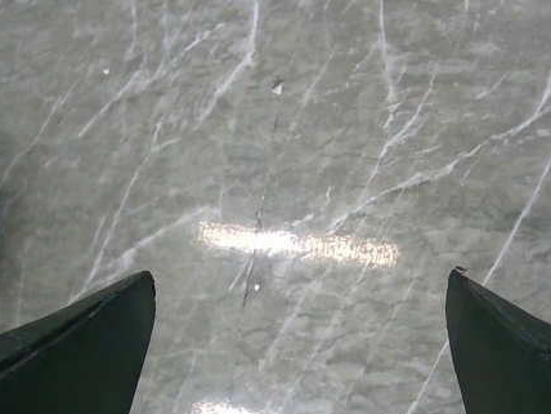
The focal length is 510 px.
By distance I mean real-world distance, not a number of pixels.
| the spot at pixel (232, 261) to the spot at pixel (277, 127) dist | 4.4 in |
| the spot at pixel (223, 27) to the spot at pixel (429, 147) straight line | 8.3 in |
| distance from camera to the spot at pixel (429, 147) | 14.1 in |
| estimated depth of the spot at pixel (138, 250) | 16.9 in |
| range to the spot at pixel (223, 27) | 17.6 in |
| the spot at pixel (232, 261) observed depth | 15.6 in |
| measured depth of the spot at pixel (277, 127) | 16.0 in |
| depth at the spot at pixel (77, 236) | 18.0 in |
